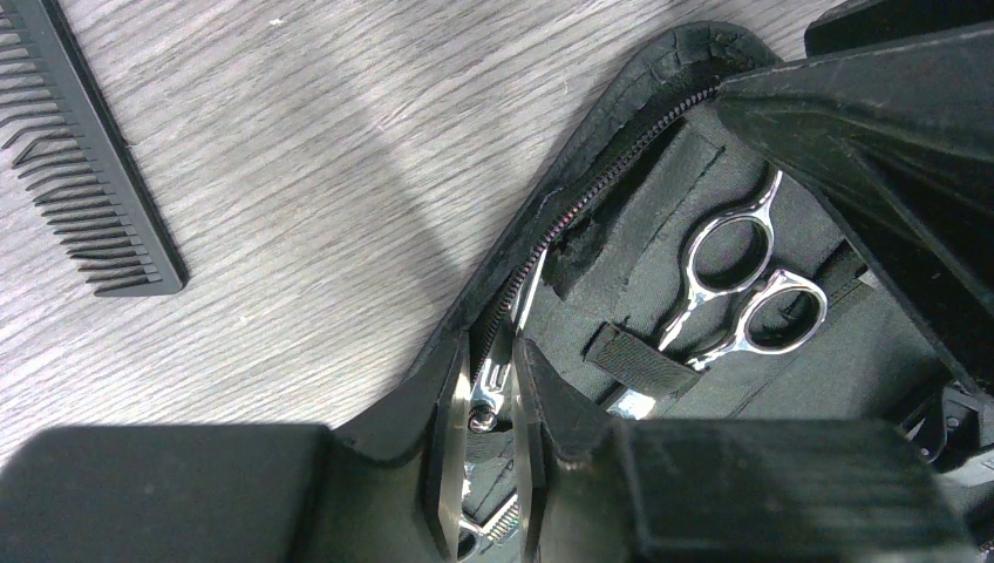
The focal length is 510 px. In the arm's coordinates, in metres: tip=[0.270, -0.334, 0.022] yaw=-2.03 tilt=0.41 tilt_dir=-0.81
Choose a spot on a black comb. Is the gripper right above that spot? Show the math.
Black comb: at (74, 163)
Spot straight below the gripper: (486, 345)
Error right in the image ≈ -0.094 m
Error up in the image ≈ 0.056 m
Image right, in the arm's axes = (cos(yaw), sin(yaw)) = (cos(-2.03), sin(-2.03)) = (-0.443, -0.896)
Image up, in the arm's axes = (-sin(yaw), cos(yaw)) = (0.896, -0.443)
Move = error right * image right + error up * image up = -0.094 * (-0.443, -0.896) + 0.056 * (0.896, -0.443) = (0.092, 0.059) m
New position = tip + move = (0.270, -0.334) + (0.092, 0.059) = (0.362, -0.275) m
Length of the move = sqrt(0.092^2 + 0.059^2) = 0.109 m
Lined up (within 0.02 m)? 0.109 >= 0.02, so no
